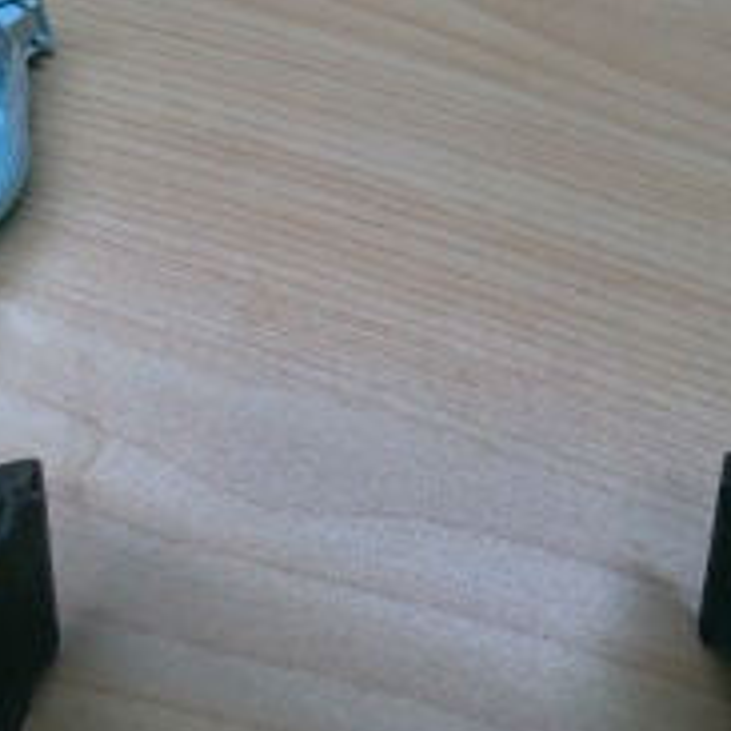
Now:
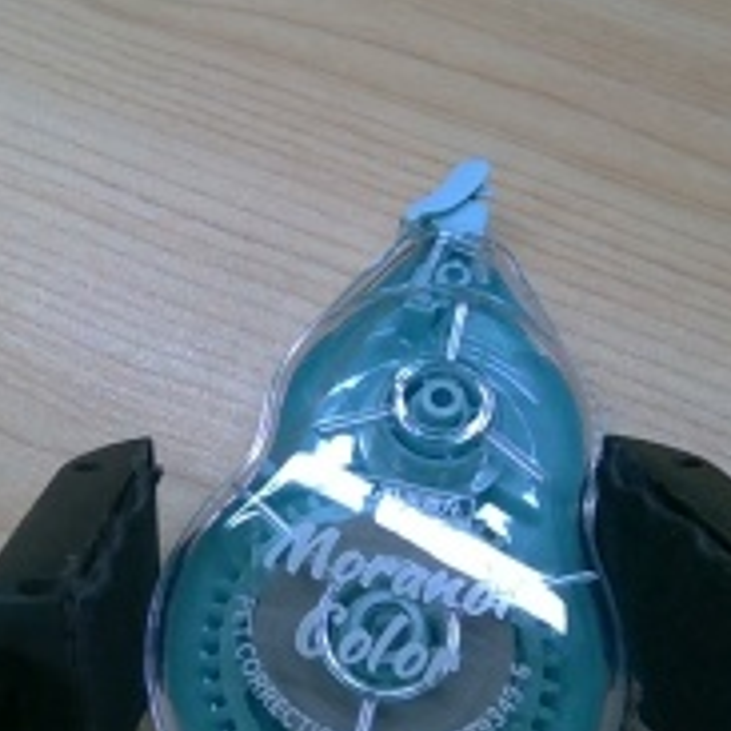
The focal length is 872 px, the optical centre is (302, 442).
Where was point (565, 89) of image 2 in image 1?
out of view
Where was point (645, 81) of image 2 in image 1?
out of view
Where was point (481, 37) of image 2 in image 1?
out of view
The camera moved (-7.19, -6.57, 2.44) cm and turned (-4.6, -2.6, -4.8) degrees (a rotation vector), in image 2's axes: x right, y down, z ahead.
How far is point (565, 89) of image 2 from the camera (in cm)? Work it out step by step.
Same point in image 1: out of view, so can't triangulate
Depth ≈ 14.4 cm
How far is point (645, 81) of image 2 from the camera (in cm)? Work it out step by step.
Same point in image 1: out of view, so can't triangulate
Depth ≈ 14.5 cm
